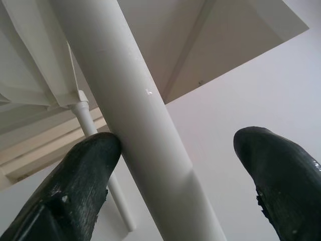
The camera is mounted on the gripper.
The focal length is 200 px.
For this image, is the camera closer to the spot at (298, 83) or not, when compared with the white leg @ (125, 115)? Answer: nope
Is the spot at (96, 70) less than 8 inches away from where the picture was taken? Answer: yep
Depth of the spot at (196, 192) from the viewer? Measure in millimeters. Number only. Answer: 92
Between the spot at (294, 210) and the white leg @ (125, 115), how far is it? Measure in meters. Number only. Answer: 0.069
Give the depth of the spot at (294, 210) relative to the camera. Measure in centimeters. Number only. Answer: 6.1
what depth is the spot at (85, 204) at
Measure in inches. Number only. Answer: 2.6
